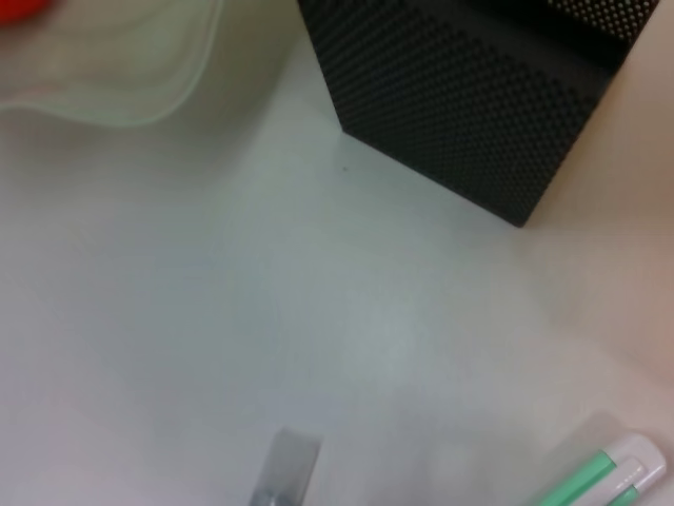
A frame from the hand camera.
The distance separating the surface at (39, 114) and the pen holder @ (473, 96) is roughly 7 in.
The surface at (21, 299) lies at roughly 9 in from the camera.
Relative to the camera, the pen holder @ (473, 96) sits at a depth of 6 in.
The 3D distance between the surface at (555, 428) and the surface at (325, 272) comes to 3 in.
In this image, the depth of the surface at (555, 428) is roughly 8 in.
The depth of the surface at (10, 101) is 9 in.
